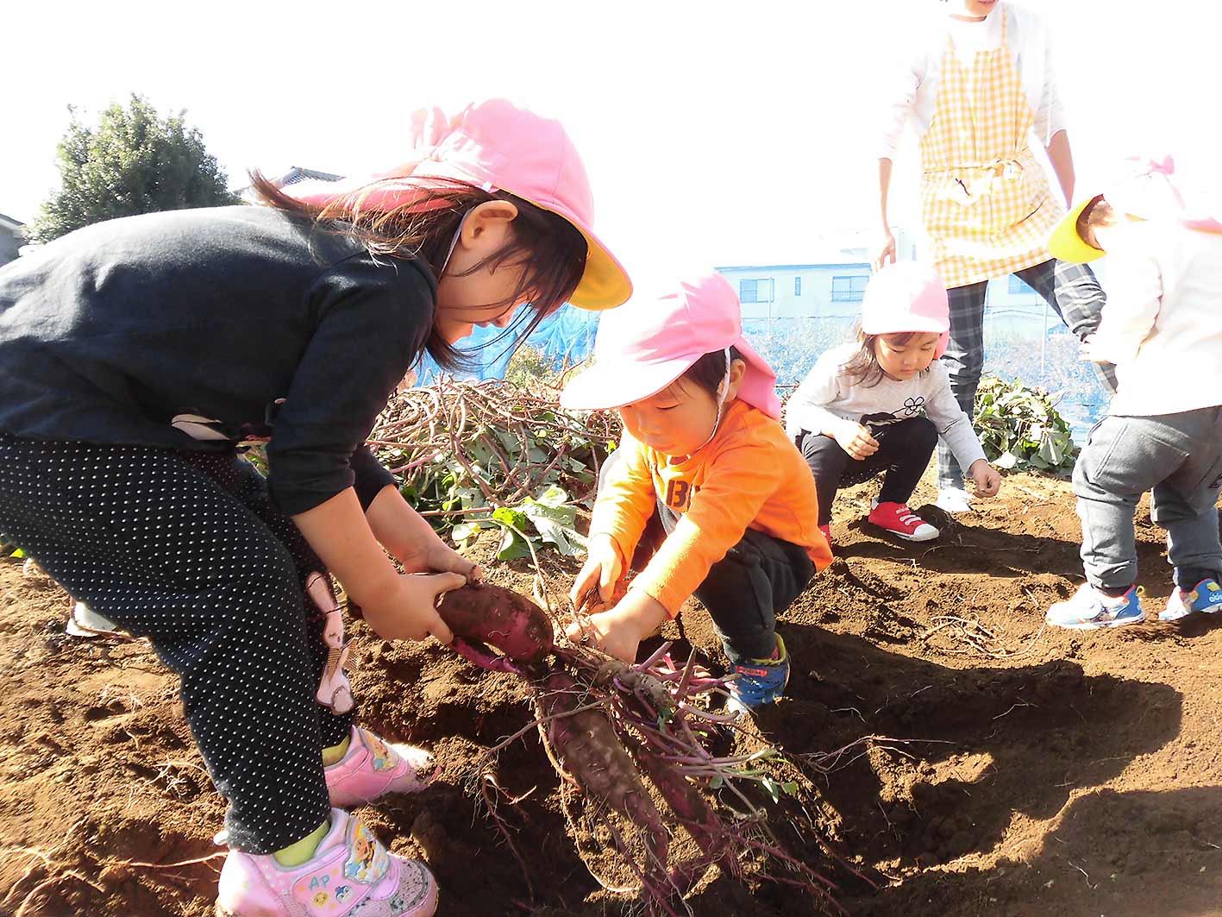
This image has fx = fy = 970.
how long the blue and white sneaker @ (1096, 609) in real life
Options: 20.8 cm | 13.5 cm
13.5 cm

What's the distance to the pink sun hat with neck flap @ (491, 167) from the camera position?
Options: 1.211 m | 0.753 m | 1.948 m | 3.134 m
0.753 m

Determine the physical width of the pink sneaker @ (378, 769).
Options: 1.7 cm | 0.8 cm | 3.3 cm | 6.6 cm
6.6 cm

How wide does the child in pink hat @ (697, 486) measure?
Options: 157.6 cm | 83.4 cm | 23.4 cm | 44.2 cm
23.4 cm

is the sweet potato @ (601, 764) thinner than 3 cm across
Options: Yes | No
No

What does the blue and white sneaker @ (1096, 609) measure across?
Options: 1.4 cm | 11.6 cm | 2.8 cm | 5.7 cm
5.7 cm

